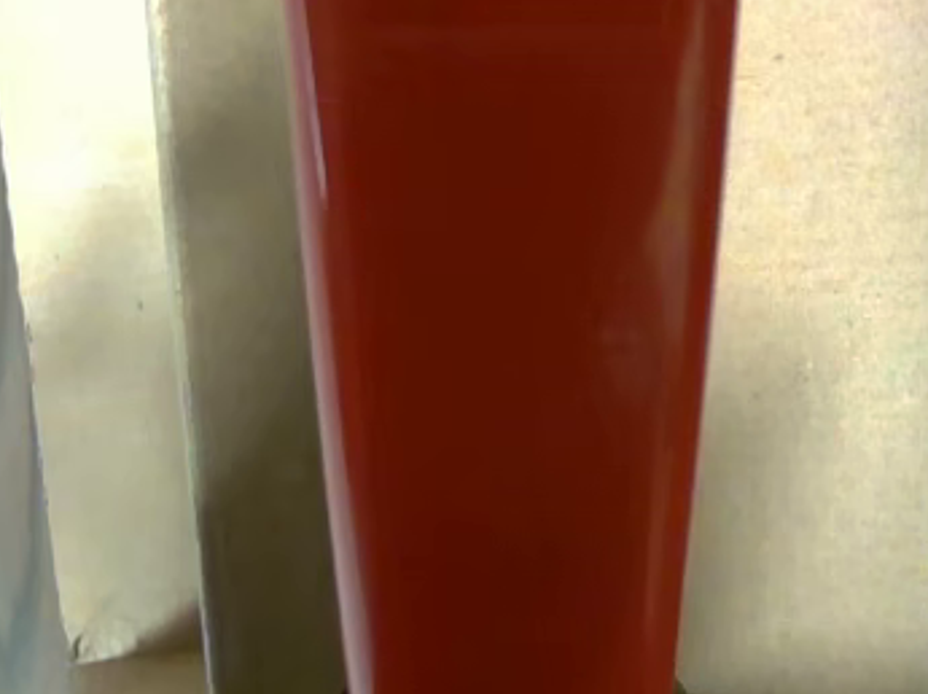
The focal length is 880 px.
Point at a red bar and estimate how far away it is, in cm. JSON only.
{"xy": [509, 52], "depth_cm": 4.6}
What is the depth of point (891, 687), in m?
0.152
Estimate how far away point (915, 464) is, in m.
0.146
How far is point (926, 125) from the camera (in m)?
0.138
